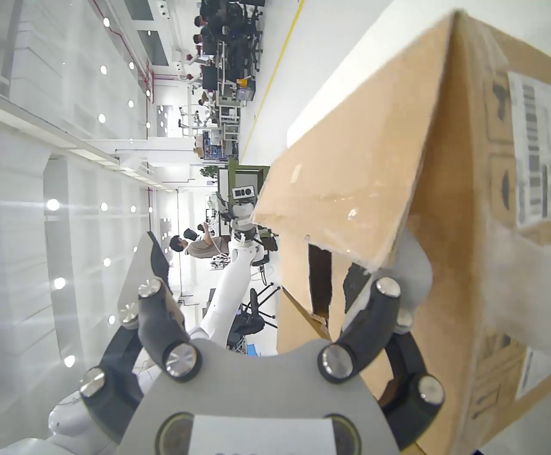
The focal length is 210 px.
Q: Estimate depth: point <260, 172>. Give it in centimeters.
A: 189.0
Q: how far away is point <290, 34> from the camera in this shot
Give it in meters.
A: 2.303
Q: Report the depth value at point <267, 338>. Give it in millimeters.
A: 3752
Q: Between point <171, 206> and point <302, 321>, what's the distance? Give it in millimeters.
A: 7183
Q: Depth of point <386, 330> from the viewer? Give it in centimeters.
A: 6.3
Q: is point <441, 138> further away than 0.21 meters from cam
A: No.
